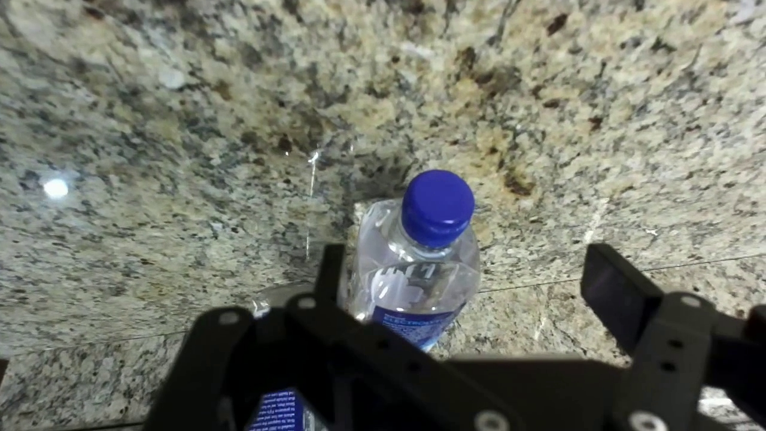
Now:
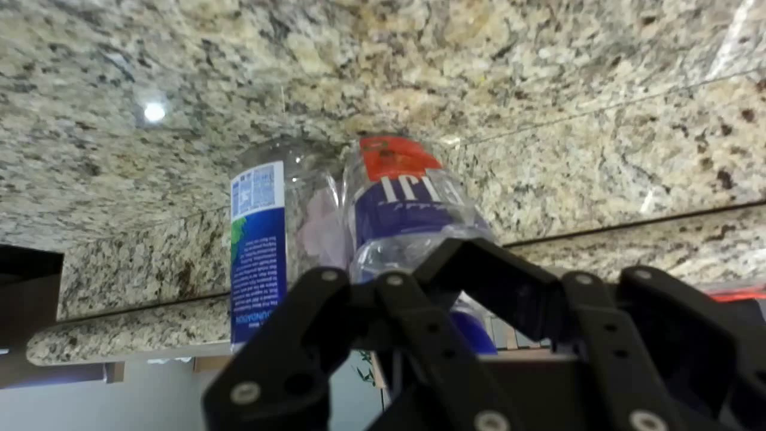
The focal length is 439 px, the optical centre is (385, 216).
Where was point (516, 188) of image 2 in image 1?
[477, 339]
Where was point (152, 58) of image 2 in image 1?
[243, 228]
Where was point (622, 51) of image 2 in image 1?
[557, 255]
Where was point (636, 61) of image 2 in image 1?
[565, 260]
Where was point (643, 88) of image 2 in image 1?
[566, 275]
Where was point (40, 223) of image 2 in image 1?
[13, 330]
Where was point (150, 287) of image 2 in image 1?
[115, 405]
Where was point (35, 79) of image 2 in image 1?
[139, 231]
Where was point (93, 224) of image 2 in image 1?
[68, 335]
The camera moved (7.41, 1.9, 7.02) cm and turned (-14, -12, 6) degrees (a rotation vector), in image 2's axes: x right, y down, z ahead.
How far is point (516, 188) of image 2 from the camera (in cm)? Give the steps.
In image 1: (477, 339)
Lens distortion: small
With the camera's turn undone = (477, 339) rotated by (14, 12, -6) degrees = (581, 218)
Parallax in x = 581 - 516 = 65 px
Pixels from centre = 581 - 385 = 196 px
Depth = (focal length * move right - pixels from centre * move ahead) / parallax = (439 * 7.41 - 196 * 7.02) / 65 = (3252.99 - 1375.92) / 65 = 1877.07 / 65 = 28.9 cm
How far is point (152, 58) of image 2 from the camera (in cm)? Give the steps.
In image 1: (243, 228)
Lens distortion: small
With the camera's turn undone = (243, 228) rotated by (14, 12, -6) degrees = (334, 131)
Parallax in x = 334 - 152 = 182 px
Pixels from centre = 334 - 385 = -51 px
Depth = (focal length * move right - pixels from centre * move ahead) / parallax = (439 * 7.41 - (-51) * 7.02) / 182 = (3252.99 - (-358.02)) / 182 = 3611.01 / 182 = 19.8 cm
